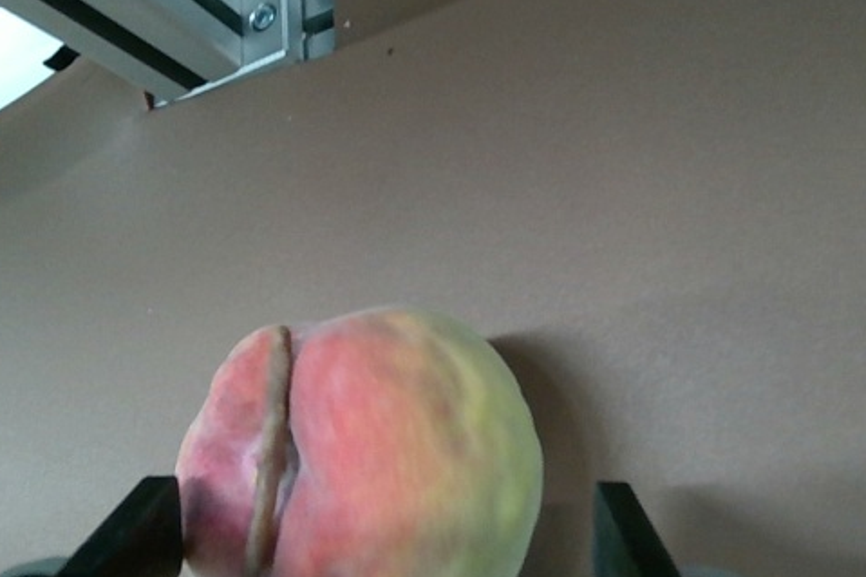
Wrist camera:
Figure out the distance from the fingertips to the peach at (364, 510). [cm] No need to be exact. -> 3 centimetres.
